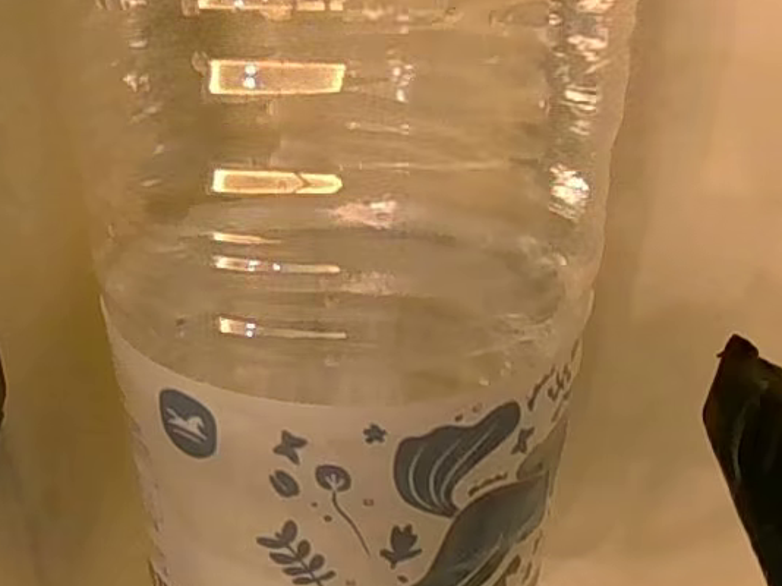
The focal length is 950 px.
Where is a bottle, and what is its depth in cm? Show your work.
Location: (355, 330)
Edges: (104, 322), (586, 322)
Apparent size = 586 - 104 = 482 px
Physical size ≈ 6.5 cm
Depth = focal length * physical size / apparent size = 950 * 6.5 / 482 = 12.8 cm
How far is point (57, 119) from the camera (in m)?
0.134
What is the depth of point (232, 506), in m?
0.128
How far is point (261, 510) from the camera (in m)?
0.127
